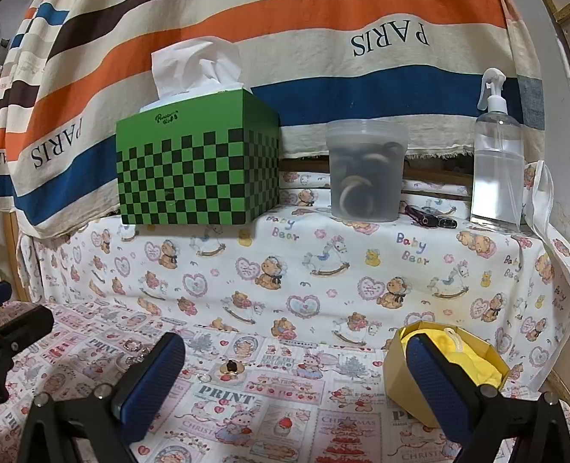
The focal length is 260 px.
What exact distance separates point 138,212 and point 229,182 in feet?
0.415

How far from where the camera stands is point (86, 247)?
33.8 cm

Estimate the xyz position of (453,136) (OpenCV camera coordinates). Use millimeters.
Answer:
(202, -122, 258)

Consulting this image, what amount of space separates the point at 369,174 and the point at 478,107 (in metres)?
0.205

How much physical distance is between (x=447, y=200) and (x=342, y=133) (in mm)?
186

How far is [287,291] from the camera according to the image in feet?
0.886

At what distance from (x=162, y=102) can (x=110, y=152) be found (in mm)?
119

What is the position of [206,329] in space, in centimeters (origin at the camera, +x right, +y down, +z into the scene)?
(-10.0, 12.0, 30.1)

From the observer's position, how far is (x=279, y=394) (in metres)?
0.199

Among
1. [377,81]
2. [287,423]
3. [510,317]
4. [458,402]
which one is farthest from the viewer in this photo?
[377,81]

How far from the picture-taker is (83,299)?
0.368 m

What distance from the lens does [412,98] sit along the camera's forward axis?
26.1cm

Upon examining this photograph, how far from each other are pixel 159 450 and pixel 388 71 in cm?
44.5

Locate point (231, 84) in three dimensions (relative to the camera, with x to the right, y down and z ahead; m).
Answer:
(-0.060, -0.164, 0.254)

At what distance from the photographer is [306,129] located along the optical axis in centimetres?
33.1

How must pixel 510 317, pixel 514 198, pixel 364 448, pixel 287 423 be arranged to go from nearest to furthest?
pixel 364 448, pixel 287 423, pixel 510 317, pixel 514 198

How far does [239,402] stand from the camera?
187mm

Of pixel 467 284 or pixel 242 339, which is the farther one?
pixel 242 339

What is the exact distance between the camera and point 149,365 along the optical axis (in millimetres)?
72

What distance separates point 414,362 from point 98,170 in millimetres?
426

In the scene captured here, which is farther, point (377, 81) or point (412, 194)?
point (412, 194)

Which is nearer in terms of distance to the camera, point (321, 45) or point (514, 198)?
point (514, 198)

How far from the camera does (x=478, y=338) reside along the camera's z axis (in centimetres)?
22.3
